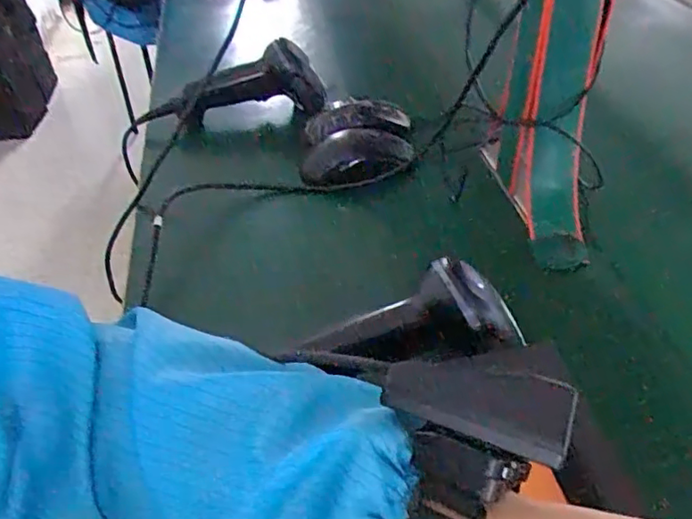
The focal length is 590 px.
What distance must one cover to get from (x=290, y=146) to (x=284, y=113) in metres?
0.051

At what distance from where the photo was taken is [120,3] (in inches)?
58.25

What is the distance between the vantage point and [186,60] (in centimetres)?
112.3

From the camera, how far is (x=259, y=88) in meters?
0.681

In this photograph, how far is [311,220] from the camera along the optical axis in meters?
0.603

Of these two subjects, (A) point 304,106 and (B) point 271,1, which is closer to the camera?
(A) point 304,106

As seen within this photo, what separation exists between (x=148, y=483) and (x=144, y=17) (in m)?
1.383

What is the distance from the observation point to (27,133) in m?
2.334

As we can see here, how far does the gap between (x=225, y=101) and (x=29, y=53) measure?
1949 millimetres

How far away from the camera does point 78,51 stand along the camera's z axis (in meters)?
2.217

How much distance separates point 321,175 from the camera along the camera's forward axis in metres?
0.583

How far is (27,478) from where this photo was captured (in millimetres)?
258

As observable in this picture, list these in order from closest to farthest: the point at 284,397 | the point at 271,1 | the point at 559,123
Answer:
the point at 284,397 → the point at 559,123 → the point at 271,1

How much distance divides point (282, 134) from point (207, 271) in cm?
18.1

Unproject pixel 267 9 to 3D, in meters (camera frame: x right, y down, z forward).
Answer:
(-0.143, -0.453, 1.062)

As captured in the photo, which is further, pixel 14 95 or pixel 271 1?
pixel 14 95

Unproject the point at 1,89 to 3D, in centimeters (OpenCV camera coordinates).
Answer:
(-133.0, -65.6, 226.4)

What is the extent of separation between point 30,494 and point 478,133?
46.9 centimetres

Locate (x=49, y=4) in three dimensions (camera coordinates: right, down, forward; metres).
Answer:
(-1.238, -1.063, 2.451)

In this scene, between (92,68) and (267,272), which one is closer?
(267,272)

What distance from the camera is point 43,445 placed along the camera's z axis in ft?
0.848

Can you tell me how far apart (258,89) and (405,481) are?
1.796 ft

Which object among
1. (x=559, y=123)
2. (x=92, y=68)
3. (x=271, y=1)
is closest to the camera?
(x=559, y=123)
